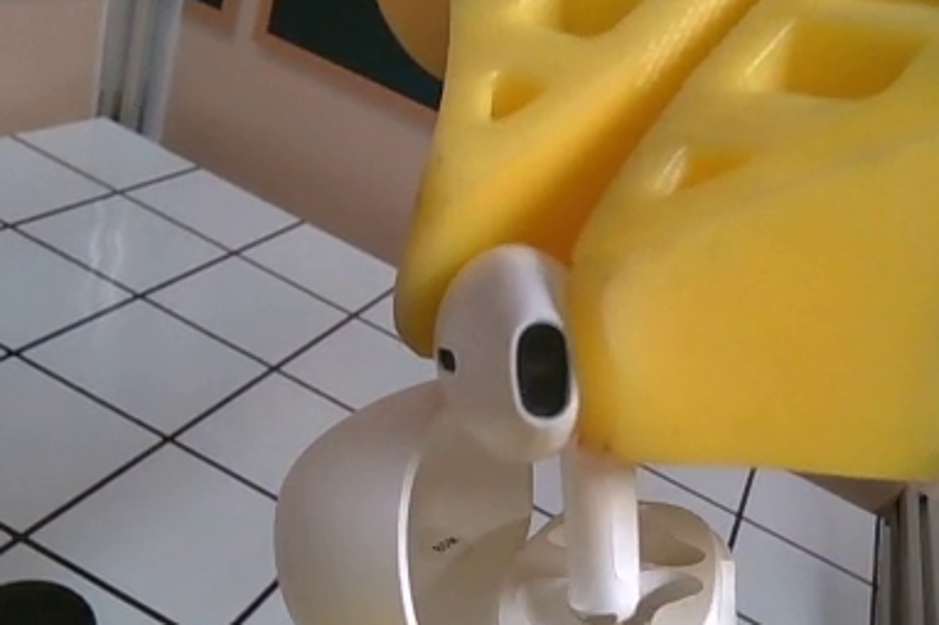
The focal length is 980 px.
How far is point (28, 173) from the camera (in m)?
0.677
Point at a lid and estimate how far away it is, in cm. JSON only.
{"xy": [404, 520], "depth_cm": 7.3}
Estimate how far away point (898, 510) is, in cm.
76.1
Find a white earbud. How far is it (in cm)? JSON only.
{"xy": [507, 377], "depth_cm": 6.4}
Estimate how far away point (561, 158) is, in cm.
7.3
